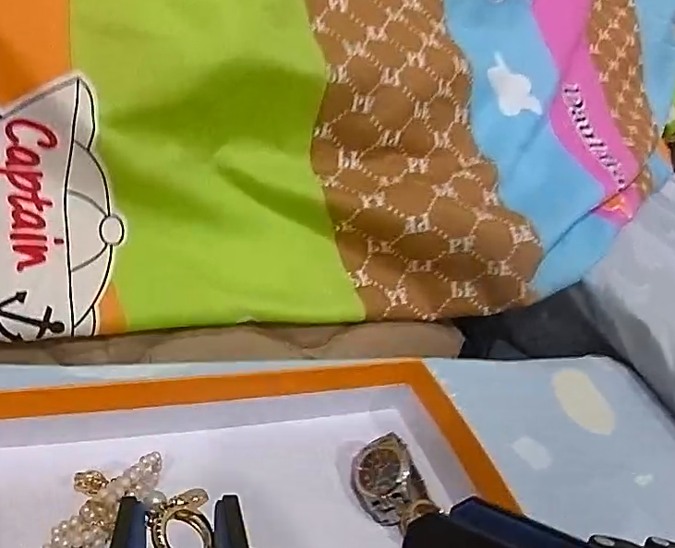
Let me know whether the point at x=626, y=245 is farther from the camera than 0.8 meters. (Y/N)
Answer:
N
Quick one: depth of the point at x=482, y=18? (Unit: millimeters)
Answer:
450 millimeters
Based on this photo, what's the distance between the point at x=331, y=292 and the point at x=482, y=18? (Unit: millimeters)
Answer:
287 millimeters
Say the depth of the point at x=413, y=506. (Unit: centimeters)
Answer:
21.2 centimeters
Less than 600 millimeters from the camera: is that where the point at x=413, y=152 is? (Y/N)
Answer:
Y
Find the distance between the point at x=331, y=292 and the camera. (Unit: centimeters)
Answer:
35.6 centimeters
